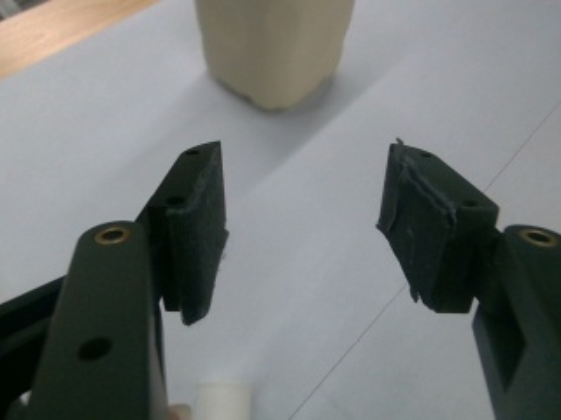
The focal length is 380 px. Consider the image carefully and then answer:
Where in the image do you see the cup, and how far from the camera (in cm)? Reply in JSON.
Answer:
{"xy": [279, 44], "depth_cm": 21.3}

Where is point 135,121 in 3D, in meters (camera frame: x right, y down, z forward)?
(-0.099, -0.060, 0.258)

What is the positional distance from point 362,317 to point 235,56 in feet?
0.564

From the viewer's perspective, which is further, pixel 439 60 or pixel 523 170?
pixel 439 60

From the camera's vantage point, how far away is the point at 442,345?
19.3 cm

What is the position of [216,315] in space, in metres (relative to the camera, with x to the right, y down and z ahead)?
(-0.033, 0.055, 0.196)

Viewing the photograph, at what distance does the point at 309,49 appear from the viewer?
228 millimetres

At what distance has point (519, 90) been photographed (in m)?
0.290

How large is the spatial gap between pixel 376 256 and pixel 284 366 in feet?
0.258

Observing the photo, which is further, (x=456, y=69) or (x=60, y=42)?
(x=60, y=42)

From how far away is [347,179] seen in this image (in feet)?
0.794

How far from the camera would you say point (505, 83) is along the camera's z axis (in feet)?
0.963

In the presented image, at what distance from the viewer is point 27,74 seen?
27.7 cm

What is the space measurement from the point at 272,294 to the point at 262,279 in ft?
0.034

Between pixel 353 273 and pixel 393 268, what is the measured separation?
0.023 meters

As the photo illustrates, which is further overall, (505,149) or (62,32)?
(62,32)

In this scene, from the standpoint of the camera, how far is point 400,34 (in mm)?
317

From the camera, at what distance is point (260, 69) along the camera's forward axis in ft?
0.756
